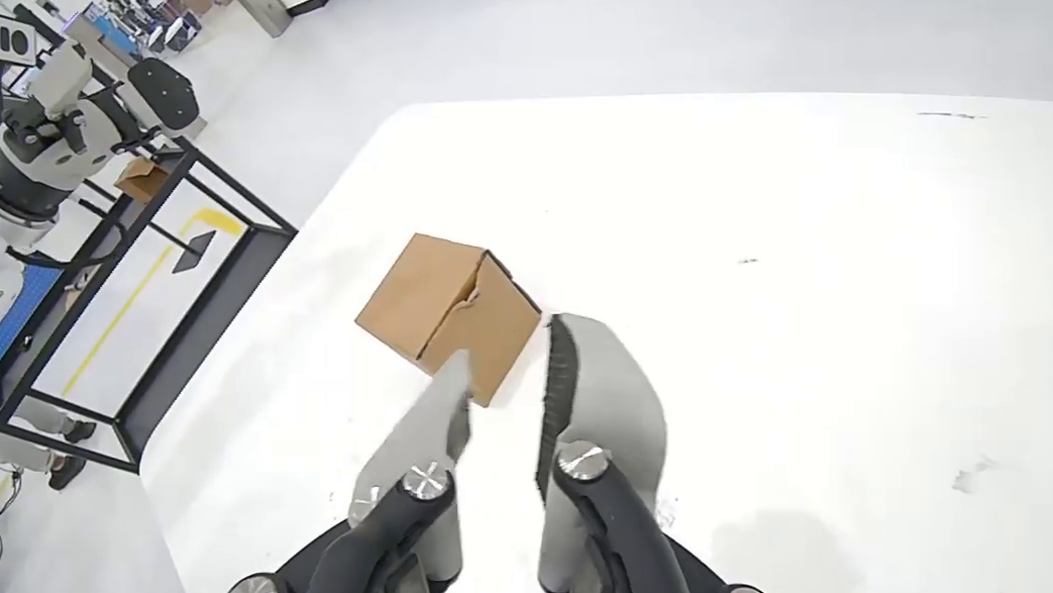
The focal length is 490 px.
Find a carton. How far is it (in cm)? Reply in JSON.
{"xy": [449, 308], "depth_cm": 30.6}
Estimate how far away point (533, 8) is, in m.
2.104
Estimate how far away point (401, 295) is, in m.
0.336
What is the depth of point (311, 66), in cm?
334.9
